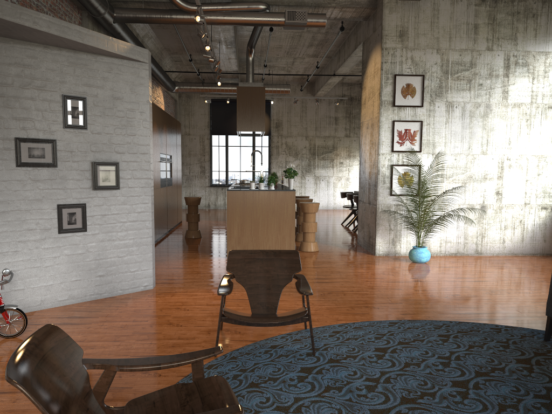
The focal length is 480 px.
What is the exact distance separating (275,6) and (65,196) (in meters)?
5.63

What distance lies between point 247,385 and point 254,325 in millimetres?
639

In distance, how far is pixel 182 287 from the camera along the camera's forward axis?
6.56 meters

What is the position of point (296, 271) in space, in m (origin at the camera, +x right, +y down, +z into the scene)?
(0.21, 0.49, 4.73)

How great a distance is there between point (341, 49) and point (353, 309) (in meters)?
10.4

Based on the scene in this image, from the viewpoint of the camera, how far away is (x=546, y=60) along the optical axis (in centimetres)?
892

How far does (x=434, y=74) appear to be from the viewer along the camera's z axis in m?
8.82

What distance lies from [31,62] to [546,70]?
28.4 ft

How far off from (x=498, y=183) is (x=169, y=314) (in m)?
6.87

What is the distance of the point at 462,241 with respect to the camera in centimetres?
920

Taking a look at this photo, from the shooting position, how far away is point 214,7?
851cm

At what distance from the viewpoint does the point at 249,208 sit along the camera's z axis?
866 centimetres

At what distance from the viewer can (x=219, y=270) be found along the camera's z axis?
25.2 ft

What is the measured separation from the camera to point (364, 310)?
5510 mm

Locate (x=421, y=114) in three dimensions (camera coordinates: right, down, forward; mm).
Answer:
(2713, -2007, 8889)

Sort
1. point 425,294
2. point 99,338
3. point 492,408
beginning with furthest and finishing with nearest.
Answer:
point 425,294 → point 99,338 → point 492,408

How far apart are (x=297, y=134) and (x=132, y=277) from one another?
14598 mm

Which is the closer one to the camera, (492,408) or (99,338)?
(492,408)

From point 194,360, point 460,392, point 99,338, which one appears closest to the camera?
point 194,360

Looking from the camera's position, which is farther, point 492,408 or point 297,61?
point 297,61

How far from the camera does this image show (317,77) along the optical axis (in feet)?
61.1

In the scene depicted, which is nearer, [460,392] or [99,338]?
[460,392]

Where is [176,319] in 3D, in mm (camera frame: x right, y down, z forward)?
(-1075, 1042, 5134)
